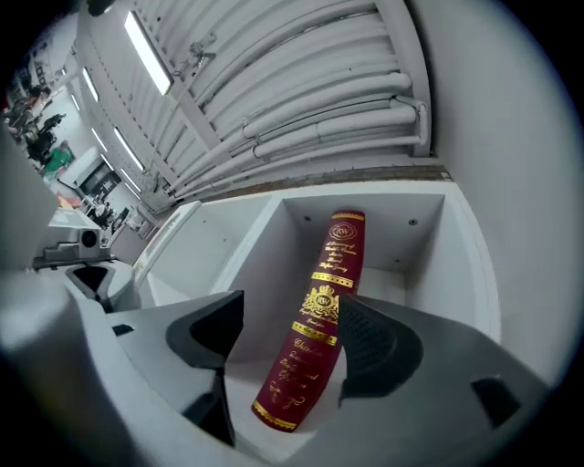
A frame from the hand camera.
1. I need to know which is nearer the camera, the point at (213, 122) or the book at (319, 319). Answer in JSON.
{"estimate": "book at (319, 319)"}
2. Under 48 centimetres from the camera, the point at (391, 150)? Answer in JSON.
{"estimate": false}
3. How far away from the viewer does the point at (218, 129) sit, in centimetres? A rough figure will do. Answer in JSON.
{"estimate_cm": 127}
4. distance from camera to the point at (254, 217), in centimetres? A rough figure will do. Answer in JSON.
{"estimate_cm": 38}
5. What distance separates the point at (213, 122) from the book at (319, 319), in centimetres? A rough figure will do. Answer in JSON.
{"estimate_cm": 190}
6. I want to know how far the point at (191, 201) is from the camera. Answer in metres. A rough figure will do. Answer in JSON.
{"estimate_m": 2.25}
